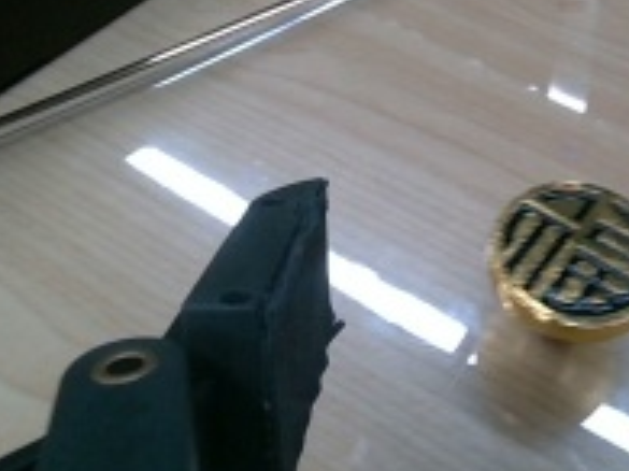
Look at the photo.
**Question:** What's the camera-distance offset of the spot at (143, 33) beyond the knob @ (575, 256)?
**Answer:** 90 mm

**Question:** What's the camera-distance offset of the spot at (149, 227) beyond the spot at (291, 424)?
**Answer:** 104 mm

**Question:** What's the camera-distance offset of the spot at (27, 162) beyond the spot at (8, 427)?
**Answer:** 41 mm

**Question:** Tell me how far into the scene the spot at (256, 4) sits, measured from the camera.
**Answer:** 222 mm

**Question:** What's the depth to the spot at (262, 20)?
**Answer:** 217 mm

